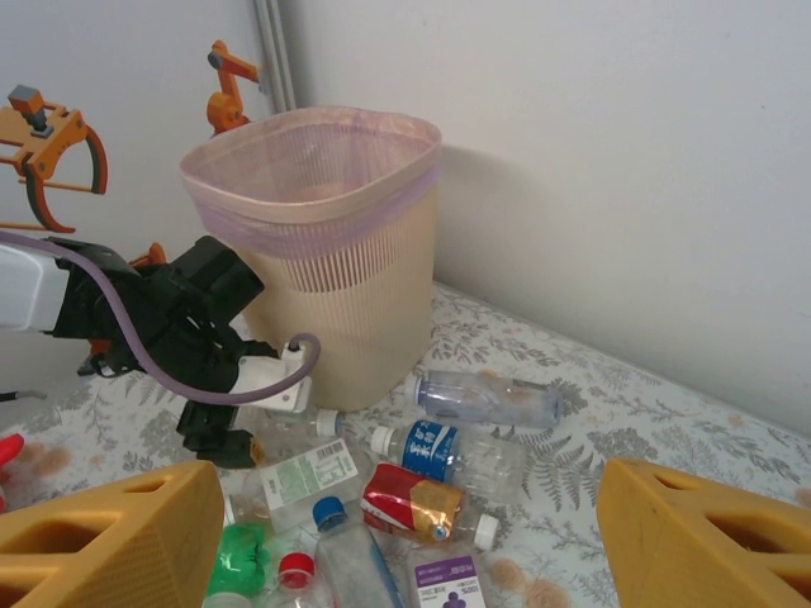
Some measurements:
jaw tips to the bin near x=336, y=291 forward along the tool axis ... 39.2 cm
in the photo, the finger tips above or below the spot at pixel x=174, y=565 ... above
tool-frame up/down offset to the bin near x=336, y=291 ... down 14.3 cm
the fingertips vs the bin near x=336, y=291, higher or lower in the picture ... lower
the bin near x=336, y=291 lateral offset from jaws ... left 7.2 cm
